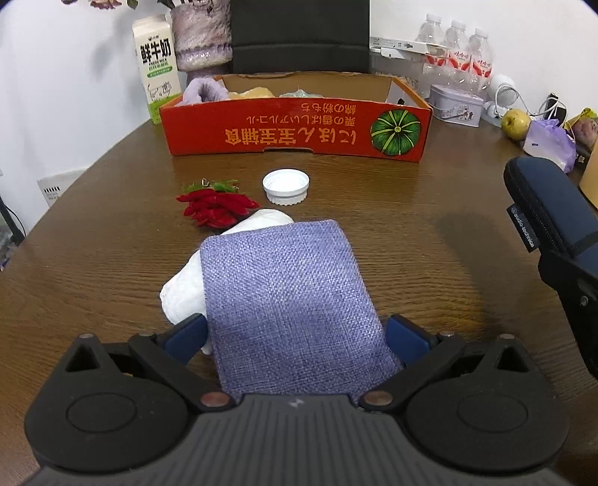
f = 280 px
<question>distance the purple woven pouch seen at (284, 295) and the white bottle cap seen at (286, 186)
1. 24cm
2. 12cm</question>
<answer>2. 12cm</answer>
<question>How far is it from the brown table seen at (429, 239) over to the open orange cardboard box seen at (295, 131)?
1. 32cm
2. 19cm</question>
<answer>2. 19cm</answer>
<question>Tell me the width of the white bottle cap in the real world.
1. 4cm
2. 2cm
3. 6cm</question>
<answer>1. 4cm</answer>
